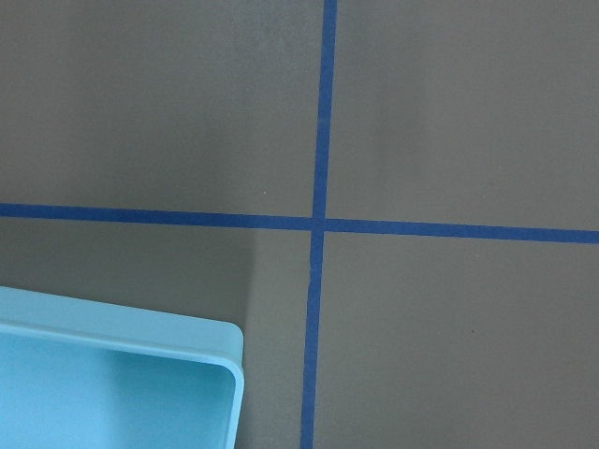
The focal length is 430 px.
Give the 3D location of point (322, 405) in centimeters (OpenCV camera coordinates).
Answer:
(1.8, 14.3, 33.8)

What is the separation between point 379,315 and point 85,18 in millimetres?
317

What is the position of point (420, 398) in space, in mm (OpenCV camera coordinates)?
(95, 138, 340)

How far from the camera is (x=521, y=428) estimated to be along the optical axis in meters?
0.343

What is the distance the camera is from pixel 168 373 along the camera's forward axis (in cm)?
32.7

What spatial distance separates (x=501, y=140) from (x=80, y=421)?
0.387 metres

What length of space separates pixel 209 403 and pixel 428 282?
19.2 cm

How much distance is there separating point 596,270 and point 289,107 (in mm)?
274

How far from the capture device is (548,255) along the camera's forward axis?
33.9 cm

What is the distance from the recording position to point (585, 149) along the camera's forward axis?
0.337m

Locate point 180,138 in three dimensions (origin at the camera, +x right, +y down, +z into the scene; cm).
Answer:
(-9.0, -6.4, 32.7)

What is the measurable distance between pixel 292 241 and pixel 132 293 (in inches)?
5.05

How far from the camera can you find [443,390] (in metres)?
0.340

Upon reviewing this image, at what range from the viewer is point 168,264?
0.330m

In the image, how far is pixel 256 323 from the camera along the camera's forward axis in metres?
0.333

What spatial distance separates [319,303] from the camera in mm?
335

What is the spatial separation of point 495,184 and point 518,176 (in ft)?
0.062

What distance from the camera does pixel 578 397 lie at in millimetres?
344
